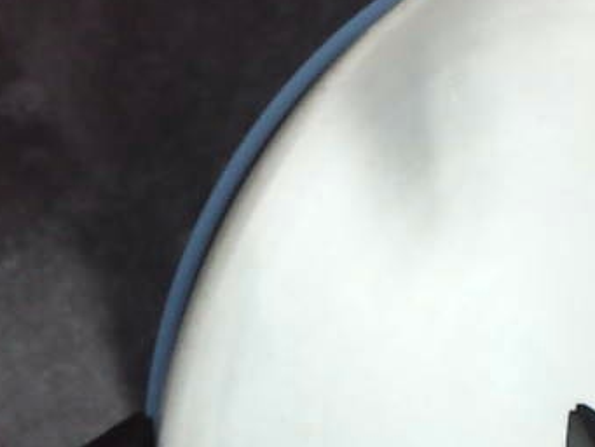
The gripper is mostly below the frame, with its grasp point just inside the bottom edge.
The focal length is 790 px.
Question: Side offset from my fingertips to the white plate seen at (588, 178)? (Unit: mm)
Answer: 53 mm to the right, approximately.

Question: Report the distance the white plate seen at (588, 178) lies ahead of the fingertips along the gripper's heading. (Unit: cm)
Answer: 7.7 cm or so.

